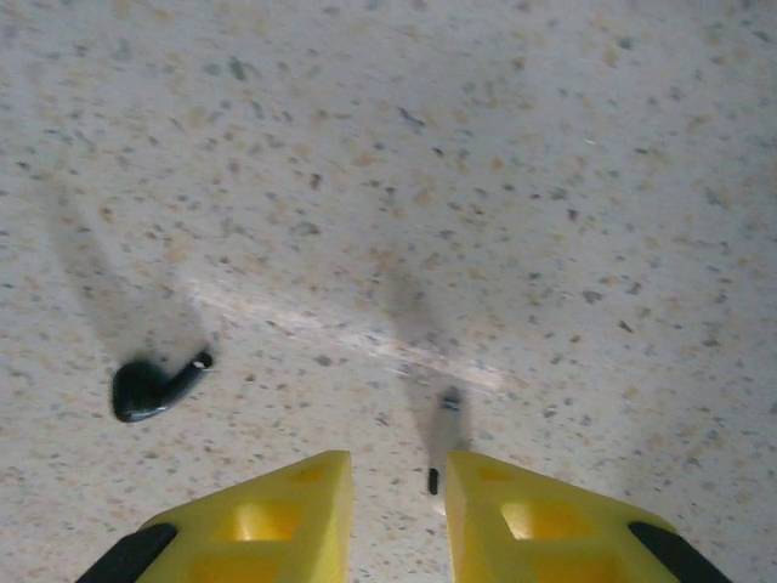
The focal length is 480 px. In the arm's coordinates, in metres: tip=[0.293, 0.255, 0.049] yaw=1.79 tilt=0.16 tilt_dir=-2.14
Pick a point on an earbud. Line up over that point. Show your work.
Earbud: pixel (152, 386)
Where the gripper would land: (412, 376)
Gap right in the image ≈ -0.075 m
Gap up in the image ≈ -0.005 m
Image right, in the arm's axes = (cos(yaw), sin(yaw)) = (cos(1.79), sin(1.79)) = (-0.217, 0.976)
Image up, in the arm's axes = (-sin(yaw), cos(yaw)) = (-0.976, -0.217)
Move = gap right * image right + gap up * image up = -0.075 * (-0.217, 0.976) + (-0.005) * (-0.976, -0.217) = (0.021, -0.072) m
New position = tip + move = (0.293, 0.255) + (0.021, -0.072) = (0.314, 0.183) m
Length of the move = sqrt(0.021^2 + (-0.072)^2) = 0.075 m
Lined up already (within 0.02 m)? 0.075 >= 0.02, so no
